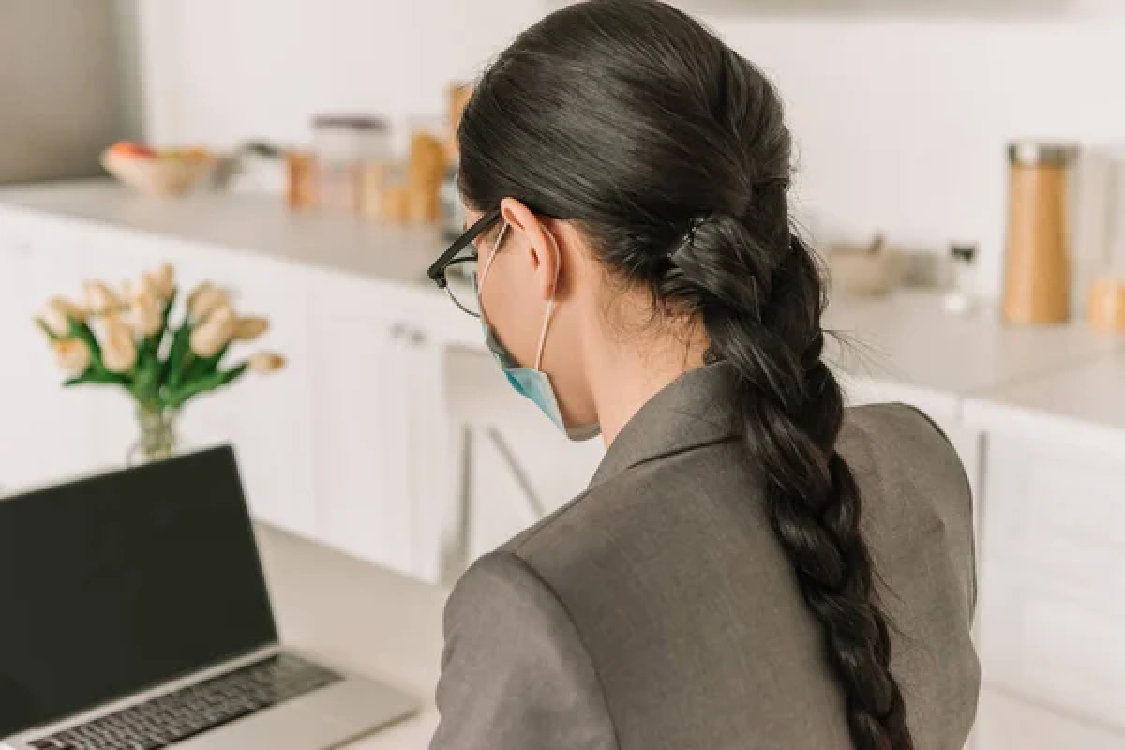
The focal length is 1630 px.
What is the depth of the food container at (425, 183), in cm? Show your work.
Edge pixels: (428, 132), (428, 224)
Actual span ≈ 21.3 cm
Apparent span = 224 − 132 = 92 px
Distance = focal length × actual span ÷ apparent span = 1630 × 21.3 ÷ 92 = 377.4 cm
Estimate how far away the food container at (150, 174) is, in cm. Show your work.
Edge pixels: (101, 163), (214, 168)
Actual span ≈ 29.6 cm
Apparent span = √((214 − 101)² + (168 − 163)²) = 113 px
Distance = focal length × actual span ÷ apparent span = 1630 × 29.6 ÷ 113 = 427.0 cm
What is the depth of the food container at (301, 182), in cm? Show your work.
Edge pixels: (301, 150), (303, 208)
Actual span ≈ 14.7 cm
Apparent span = √((303 − 301)² + (208 − 150)²) = 58 px
Distance = focal length × actual span ÷ apparent span = 1630 × 14.7 ÷ 58 = 413.1 cm
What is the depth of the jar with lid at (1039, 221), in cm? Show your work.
Edge pixels: (1042, 141), (1035, 324)
Actual span ≈ 30.3 cm
Apparent span = √((1042 − 1035)² + (324 − 141)²) = 183 px
Distance = focal length × actual span ÷ apparent span = 1630 × 30.3 ÷ 183 = 269.9 cm
